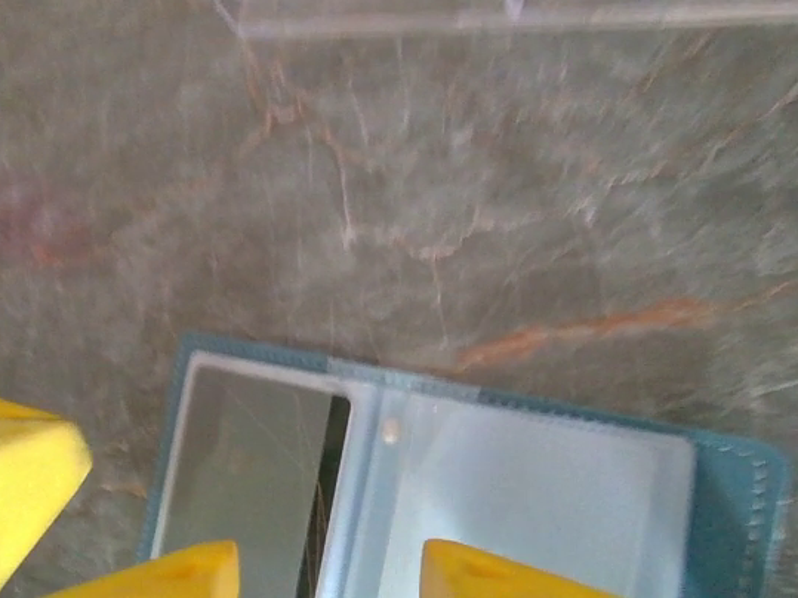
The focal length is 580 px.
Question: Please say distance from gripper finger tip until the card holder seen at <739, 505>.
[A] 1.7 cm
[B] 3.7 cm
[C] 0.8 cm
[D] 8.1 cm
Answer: [D] 8.1 cm

